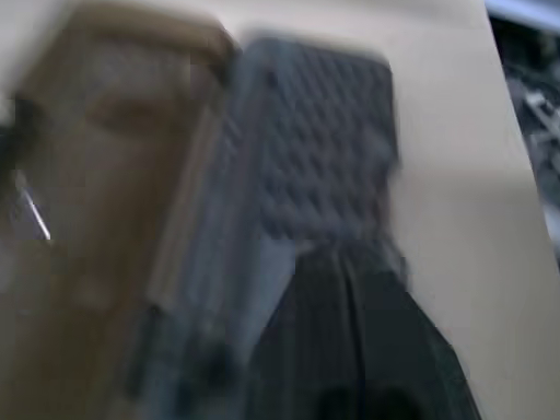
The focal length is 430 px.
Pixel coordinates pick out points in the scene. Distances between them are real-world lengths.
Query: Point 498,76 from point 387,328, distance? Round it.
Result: 26 centimetres
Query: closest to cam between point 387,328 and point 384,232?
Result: point 387,328
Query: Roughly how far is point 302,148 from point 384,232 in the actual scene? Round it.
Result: 5 centimetres
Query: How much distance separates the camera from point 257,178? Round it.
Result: 17 centimetres
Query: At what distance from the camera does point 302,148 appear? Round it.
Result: 19 centimetres
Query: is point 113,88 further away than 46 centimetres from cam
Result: nope
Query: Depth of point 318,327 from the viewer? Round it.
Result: 6 centimetres
